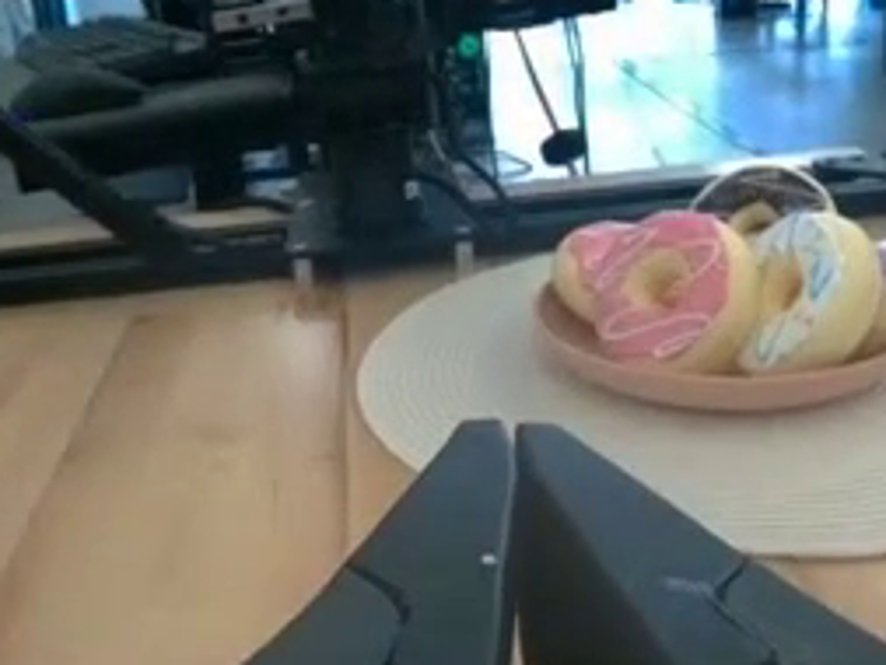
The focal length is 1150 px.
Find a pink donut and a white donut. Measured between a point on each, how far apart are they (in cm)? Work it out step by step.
Pink donut: at (681, 292), depth ≈ 53.9 cm
White donut: at (814, 250), depth ≈ 51.1 cm
Difference in the image plane ≈ 5.7 cm
Depth difference = 53.9 - 51.1 = 2.8 cm
Distance = √(difference in the image plane² + depth difference²) = √(5.7² + 2.8²) = 6.4 cm
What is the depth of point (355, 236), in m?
0.748
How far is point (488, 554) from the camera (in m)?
0.076
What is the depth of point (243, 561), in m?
0.443
